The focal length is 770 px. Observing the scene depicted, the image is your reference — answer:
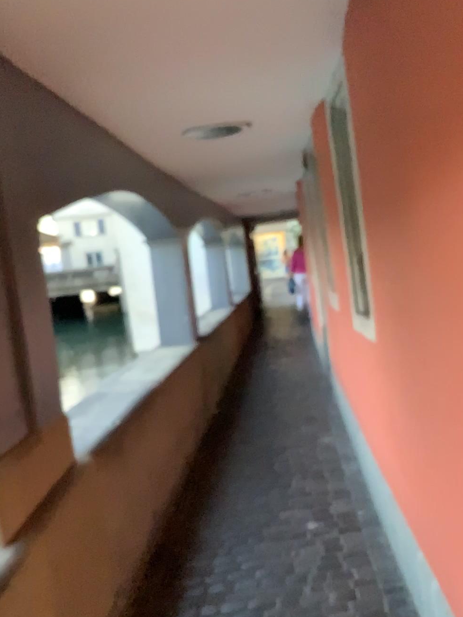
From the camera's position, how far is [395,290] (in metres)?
2.32

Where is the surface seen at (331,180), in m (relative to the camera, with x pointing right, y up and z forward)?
(0.52, 0.67, 4.04)

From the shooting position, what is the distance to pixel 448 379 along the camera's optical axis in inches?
67.1

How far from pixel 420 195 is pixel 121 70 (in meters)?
1.49

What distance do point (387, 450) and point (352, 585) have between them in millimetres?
544

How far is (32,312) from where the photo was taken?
2619 millimetres

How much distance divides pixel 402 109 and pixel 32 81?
1544mm

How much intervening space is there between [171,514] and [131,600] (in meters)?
1.05

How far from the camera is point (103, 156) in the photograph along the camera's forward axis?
12.4 feet

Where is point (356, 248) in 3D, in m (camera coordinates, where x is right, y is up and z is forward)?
(0.60, 0.29, 3.69)

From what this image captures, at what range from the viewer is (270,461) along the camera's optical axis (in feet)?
15.6

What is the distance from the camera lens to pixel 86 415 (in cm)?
351

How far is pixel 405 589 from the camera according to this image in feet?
8.87

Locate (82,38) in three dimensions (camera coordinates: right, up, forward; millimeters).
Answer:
(-464, 841, 2470)

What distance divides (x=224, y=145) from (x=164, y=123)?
84 cm

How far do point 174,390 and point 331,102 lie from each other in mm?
2138

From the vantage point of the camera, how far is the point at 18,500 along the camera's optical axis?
2.18 meters

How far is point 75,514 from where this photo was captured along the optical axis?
2544 millimetres
